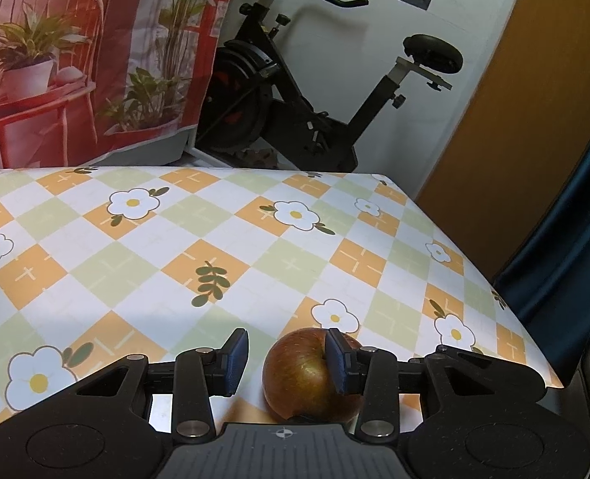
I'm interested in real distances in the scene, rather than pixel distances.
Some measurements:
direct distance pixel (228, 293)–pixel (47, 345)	14.9 cm
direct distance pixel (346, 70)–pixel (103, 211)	122.8 cm
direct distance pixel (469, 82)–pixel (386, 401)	133.3 cm
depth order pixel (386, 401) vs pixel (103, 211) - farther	pixel (103, 211)
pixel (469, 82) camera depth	99.6 cm
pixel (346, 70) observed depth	119.4 cm
